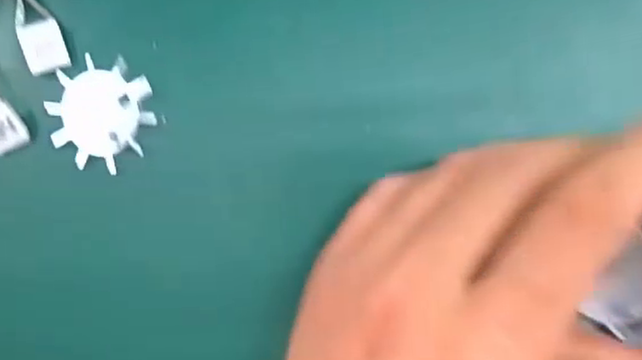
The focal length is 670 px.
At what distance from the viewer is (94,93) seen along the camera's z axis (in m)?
0.243

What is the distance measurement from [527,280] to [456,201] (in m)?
0.035

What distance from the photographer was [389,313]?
0.184m

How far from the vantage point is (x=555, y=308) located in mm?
169

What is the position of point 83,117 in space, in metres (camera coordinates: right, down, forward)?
(-0.089, -0.023, 0.244)

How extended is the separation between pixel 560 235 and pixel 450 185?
0.041 metres

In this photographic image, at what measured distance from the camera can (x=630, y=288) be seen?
218 millimetres

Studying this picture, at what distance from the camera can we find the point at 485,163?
7.87 inches

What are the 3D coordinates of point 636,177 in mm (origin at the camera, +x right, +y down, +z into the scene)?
(75, 0, 174)

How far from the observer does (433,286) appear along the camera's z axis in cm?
18.2

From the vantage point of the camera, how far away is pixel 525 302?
0.168 meters

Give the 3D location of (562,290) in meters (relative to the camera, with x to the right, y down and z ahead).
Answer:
(0.058, 0.028, 0.169)

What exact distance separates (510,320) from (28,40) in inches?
7.53

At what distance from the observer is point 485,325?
168 millimetres

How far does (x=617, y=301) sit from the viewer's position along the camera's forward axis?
217 mm

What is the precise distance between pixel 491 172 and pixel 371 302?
50 mm

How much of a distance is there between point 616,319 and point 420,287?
0.236ft
